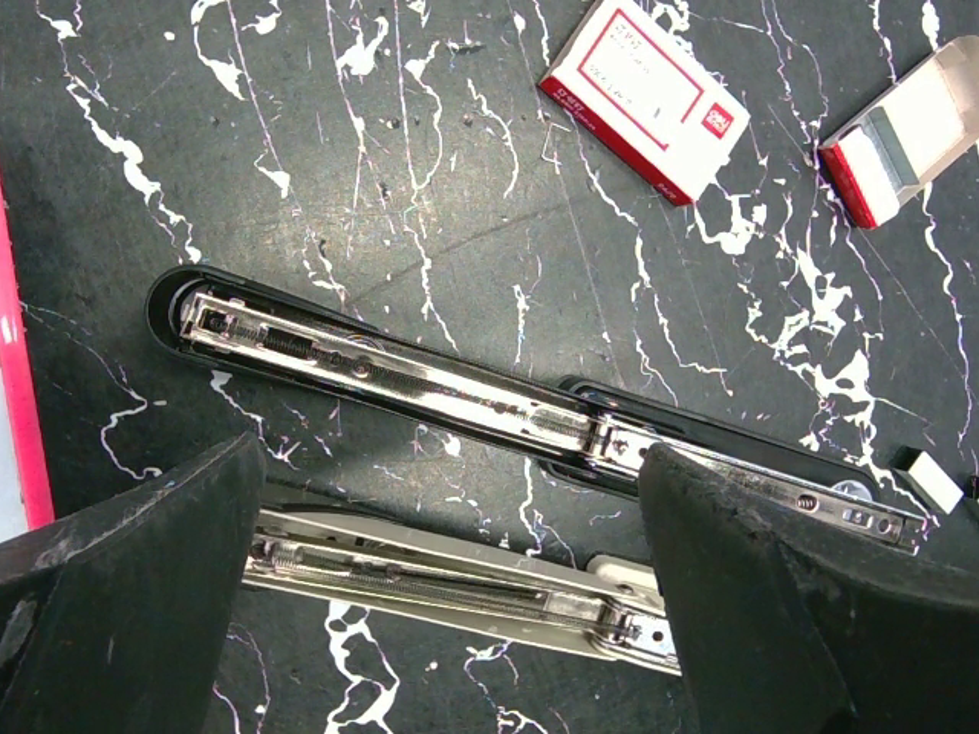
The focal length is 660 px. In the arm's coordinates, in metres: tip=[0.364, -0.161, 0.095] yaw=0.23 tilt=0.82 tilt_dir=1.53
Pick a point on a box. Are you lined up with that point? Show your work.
Box: at (627, 83)
Spot straight below the gripper: (399, 415)
Offset right in the picture ≈ 0.081 m
Offset up in the picture ≈ 0.108 m
Picture right, in the arm's axes = (cos(yaw), sin(yaw)) = (cos(0.23), sin(0.23)) = (0.974, 0.228)
Picture up, in the arm's axes = (-sin(yaw), cos(yaw)) = (-0.228, 0.974)
Move = offset right * picture right + offset up * picture up = 0.081 * (0.974, 0.228) + 0.108 * (-0.228, 0.974) = (0.054, 0.124) m
Target = tip + move = (0.364, -0.161) + (0.054, 0.124) = (0.418, -0.037) m
Length of the move = sqrt(0.054^2 + 0.124^2) = 0.135 m
Lined up (within 0.02 m)? 0.135 >= 0.02, so no
